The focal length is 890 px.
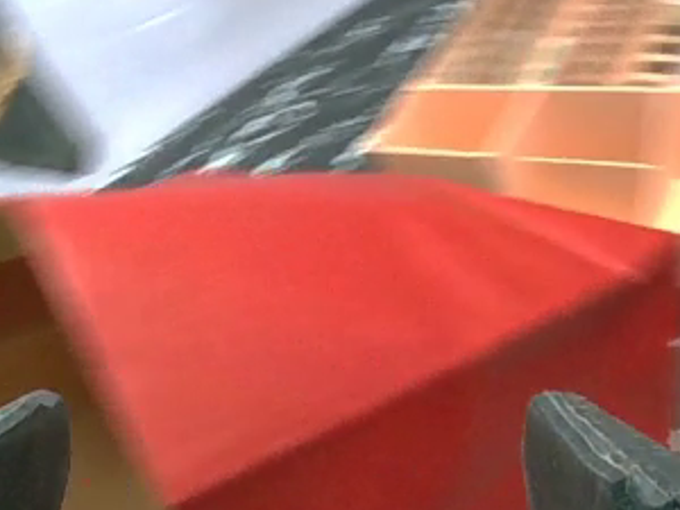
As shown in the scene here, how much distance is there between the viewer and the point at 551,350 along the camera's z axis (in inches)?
12.09

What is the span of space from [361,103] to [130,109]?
233 mm

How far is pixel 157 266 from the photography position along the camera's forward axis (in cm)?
25.0

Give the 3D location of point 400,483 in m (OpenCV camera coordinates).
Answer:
(0.018, 0.070, 0.269)

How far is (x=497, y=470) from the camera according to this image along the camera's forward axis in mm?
301

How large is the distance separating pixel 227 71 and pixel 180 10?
2.95 inches

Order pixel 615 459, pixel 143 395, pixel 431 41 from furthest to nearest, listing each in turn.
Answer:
1. pixel 431 41
2. pixel 143 395
3. pixel 615 459

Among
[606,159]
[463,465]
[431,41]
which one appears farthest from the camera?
[431,41]

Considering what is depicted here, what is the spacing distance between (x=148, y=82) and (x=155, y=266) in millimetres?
622

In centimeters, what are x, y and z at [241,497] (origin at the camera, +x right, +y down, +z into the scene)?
(-2.6, 6.3, 22.8)

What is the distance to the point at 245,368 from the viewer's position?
0.243 meters

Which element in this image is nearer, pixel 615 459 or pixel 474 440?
pixel 615 459

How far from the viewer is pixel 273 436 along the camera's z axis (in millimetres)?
236

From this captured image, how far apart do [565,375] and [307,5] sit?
0.653 meters

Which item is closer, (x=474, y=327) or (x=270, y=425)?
(x=270, y=425)

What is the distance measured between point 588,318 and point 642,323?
0.038 meters

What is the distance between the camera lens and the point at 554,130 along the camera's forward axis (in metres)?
0.520

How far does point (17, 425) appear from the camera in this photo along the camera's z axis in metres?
0.124

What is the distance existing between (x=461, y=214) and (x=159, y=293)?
0.152m

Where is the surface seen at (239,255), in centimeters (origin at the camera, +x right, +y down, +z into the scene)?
(-3.1, 0.0, 27.3)

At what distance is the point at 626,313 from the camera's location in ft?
1.095

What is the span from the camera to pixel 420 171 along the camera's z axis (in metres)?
0.526

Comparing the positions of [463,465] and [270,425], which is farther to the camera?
[463,465]
